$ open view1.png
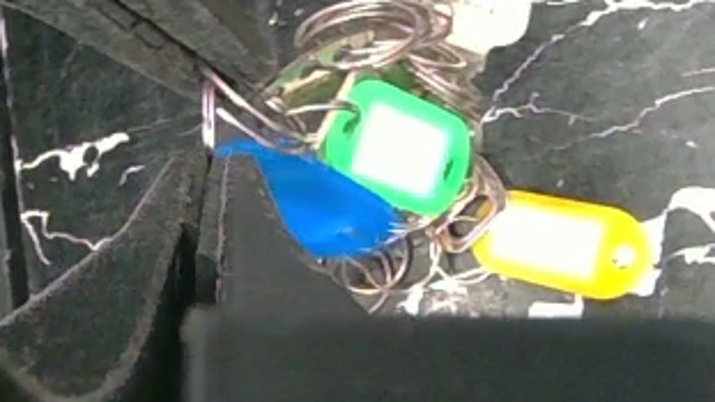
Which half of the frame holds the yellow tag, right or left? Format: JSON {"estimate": "right"}
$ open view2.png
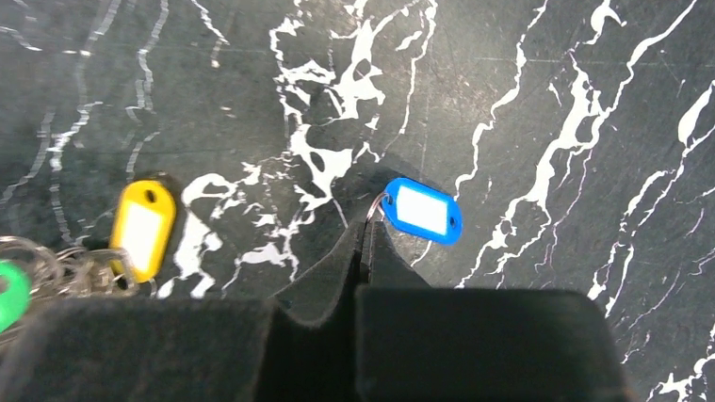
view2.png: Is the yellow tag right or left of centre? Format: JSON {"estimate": "left"}
